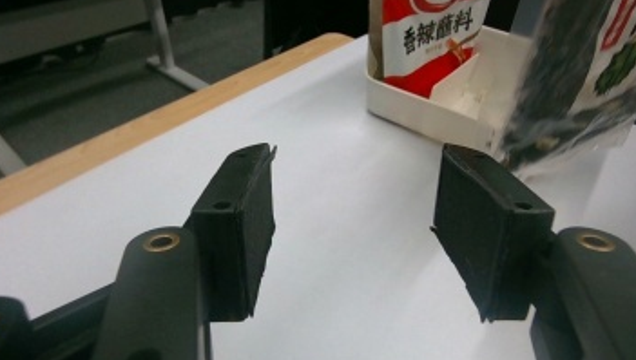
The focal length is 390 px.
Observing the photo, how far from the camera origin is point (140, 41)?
84.78 inches

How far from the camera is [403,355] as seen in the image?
0.262 metres

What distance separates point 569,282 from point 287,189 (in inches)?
12.78

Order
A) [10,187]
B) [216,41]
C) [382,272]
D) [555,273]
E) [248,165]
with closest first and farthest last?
[555,273] → [248,165] → [382,272] → [10,187] → [216,41]

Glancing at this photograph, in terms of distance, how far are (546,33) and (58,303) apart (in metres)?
0.340

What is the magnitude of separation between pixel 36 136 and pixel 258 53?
3.567ft

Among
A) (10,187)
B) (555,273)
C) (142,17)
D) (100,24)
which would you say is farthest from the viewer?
(142,17)

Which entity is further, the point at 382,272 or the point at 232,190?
the point at 382,272

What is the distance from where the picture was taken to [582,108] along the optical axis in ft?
0.698

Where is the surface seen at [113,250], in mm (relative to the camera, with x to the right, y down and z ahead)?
(-164, 57, 317)

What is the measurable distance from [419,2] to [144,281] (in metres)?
0.413

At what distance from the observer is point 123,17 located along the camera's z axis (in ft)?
5.507

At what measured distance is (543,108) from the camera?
0.206m

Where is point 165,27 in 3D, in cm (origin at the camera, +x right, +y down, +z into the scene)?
(-66.3, -66.4, 175.9)

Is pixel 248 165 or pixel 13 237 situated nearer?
pixel 248 165

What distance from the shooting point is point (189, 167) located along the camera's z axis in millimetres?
399

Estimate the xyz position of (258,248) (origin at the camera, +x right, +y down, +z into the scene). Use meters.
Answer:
(-0.014, 0.016, 0.091)

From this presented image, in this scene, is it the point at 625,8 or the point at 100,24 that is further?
the point at 100,24

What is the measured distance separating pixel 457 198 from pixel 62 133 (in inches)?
68.38

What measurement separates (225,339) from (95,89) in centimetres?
181.6

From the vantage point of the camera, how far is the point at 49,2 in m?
1.521

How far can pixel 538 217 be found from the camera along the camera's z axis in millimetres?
76

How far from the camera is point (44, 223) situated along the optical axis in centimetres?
33.6
